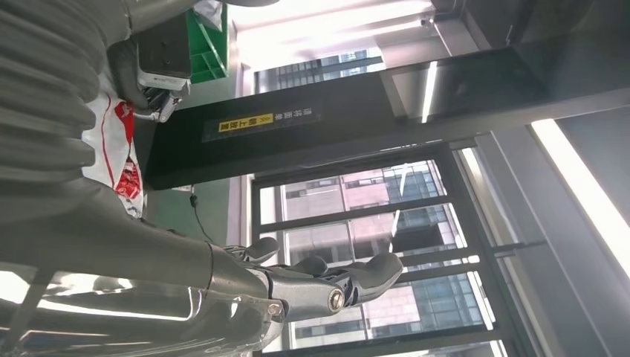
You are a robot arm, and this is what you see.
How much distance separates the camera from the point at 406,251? Depth: 108.0 inches.
